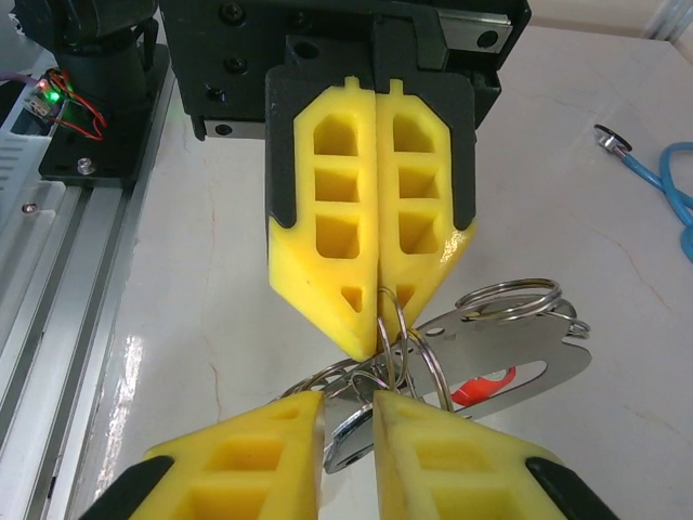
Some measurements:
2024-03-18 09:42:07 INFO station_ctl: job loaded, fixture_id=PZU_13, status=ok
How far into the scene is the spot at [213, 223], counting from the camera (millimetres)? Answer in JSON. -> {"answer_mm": 326}
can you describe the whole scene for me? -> a robot gripper with yellow and black fingers is over a pale, marble-looking table, next to some shiny metal pieces with rings on them. another pair of yellow fingers pokes in from the bottom edge. there's a blue tube with a metal end on the right, and metal rails with some wiring on the left.
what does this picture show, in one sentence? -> it shows yellow robot gripper fingers working around a bunch of metal rings and flat metal pieces above a light table.
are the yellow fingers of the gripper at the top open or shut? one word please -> shut
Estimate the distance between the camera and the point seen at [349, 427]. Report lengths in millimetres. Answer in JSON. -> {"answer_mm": 119}
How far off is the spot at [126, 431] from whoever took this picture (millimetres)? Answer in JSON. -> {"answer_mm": 236}
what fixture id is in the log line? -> the fixture id is PZU_13.
